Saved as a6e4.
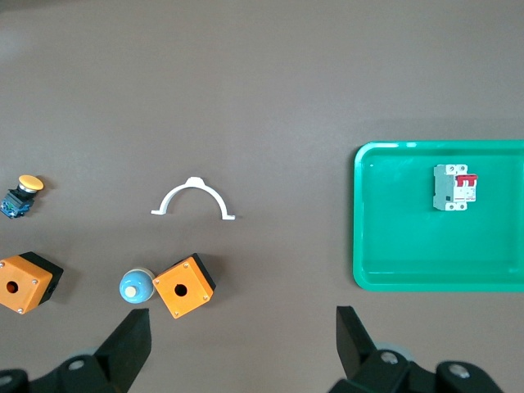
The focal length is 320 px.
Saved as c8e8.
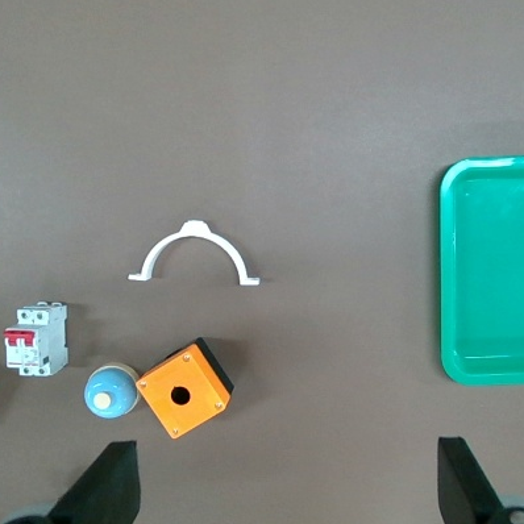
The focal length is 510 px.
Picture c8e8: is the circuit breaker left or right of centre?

left

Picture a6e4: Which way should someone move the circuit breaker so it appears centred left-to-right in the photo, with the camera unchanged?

left

